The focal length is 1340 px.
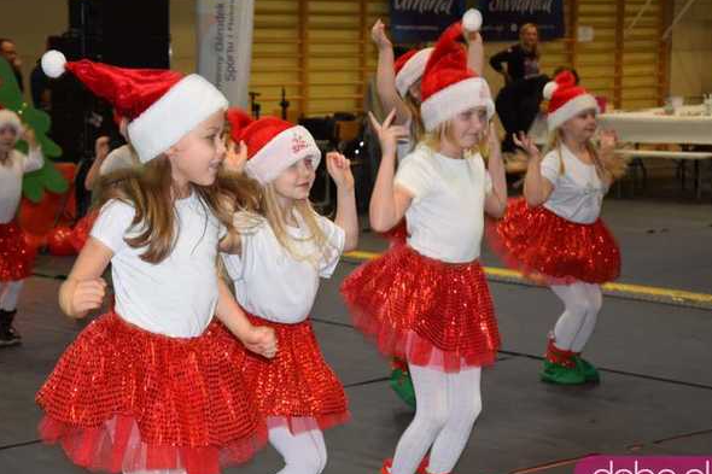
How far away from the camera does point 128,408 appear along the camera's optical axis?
3.51m

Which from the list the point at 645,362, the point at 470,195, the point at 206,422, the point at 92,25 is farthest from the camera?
the point at 92,25

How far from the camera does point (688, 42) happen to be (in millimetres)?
20026

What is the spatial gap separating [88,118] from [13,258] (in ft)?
14.5

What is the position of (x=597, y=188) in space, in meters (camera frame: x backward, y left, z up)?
(-6.39, -1.15, 0.23)

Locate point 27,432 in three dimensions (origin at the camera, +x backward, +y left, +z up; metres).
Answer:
(-5.54, 1.36, -0.81)

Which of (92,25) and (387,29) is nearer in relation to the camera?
(92,25)

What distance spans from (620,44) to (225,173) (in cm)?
1575

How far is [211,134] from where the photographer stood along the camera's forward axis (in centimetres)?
371

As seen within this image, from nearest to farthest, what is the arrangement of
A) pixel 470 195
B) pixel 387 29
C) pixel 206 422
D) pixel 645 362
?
1. pixel 206 422
2. pixel 470 195
3. pixel 645 362
4. pixel 387 29

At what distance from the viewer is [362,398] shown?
6.11 metres

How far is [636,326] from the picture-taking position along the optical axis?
300 inches

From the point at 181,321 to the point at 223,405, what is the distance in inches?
9.9

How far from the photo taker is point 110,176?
3639 millimetres

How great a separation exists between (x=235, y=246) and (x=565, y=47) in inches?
588

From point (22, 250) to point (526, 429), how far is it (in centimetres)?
323

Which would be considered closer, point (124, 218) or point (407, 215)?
point (124, 218)

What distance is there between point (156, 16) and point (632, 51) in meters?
10.4

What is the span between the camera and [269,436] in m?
3.94

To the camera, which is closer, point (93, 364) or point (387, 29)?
point (93, 364)

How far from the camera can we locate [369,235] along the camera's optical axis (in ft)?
38.1

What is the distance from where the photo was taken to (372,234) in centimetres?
1170

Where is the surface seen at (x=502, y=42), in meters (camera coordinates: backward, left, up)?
(-17.14, -1.87, 2.48)
